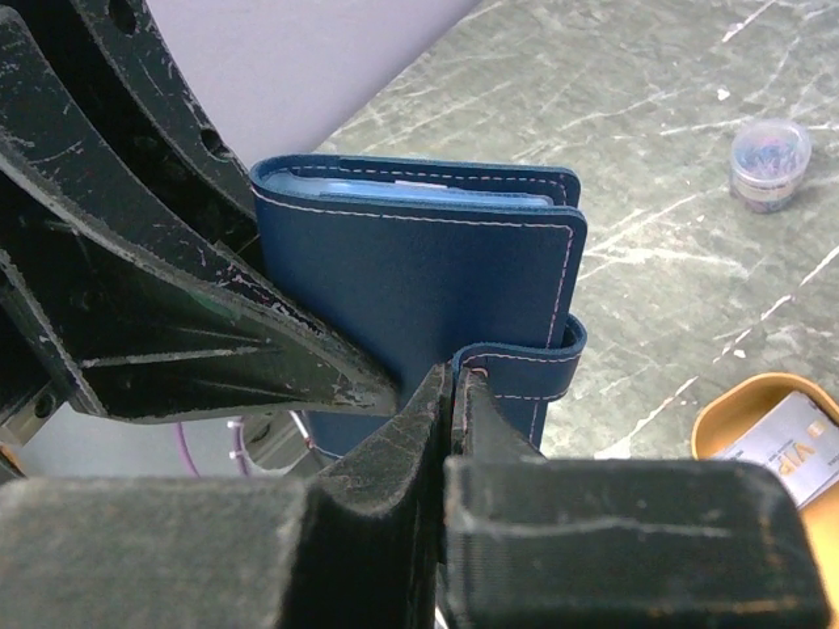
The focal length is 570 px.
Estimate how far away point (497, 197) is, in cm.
13.1
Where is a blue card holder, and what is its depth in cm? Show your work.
Location: (424, 252)
Edge pixels: (283, 291), (568, 307)
Apparent span = sqrt((568 - 283)^2 + (307 - 291)^2) = 285 px
Physical span: about 7.0 cm
Depth = focal length * physical span / apparent span = 570 * 7.0 / 285 = 14.0 cm
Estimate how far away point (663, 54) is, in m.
0.585
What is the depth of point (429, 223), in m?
0.123
